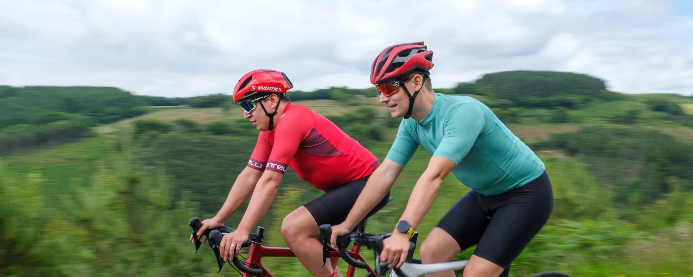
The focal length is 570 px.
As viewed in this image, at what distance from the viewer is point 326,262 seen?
3475 millimetres

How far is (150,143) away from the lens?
22406 millimetres

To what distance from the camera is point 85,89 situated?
2162 centimetres

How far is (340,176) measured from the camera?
371 centimetres

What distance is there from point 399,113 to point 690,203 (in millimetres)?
9039

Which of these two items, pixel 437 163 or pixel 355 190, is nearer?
pixel 437 163

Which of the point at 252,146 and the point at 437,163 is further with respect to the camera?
the point at 252,146

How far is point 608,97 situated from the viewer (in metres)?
34.7

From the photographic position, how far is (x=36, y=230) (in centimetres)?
503

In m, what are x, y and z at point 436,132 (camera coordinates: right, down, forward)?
(0.49, -0.03, 3.07)

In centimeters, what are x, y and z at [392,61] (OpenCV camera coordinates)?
(24, -41, 301)

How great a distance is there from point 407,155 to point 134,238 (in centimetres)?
382

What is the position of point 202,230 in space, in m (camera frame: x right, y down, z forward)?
(-0.89, 0.57, 3.52)

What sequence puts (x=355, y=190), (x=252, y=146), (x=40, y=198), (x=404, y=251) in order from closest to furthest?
(x=404, y=251), (x=355, y=190), (x=40, y=198), (x=252, y=146)

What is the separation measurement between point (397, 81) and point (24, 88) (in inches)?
887

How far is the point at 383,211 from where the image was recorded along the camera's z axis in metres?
10.4

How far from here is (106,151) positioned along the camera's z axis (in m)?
7.40

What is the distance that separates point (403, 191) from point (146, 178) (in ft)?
22.9

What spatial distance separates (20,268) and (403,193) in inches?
328

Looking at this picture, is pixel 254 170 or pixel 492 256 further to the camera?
pixel 254 170

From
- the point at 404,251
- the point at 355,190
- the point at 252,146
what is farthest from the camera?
the point at 252,146

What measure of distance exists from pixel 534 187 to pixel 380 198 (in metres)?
0.86

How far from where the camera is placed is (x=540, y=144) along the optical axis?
84.5ft
